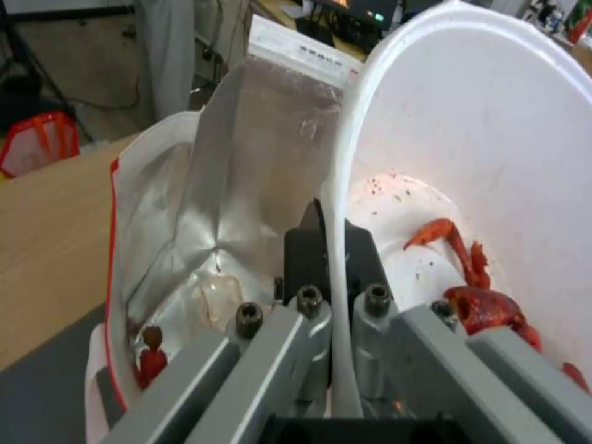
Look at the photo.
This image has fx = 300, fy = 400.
how far the surface at <279, 161> from the surface at <19, 423>
In inches, please. Round it. Answer in JSON.
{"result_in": 16}
The surface at <522, 274> and the surface at <487, 47>: which is further from the camera? Answer in JSON.
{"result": "surface at <522, 274>"}
Which is at a greater distance from the camera, the surface at <279, 161> or the surface at <558, 219>? Answer in JSON.
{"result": "surface at <279, 161>"}
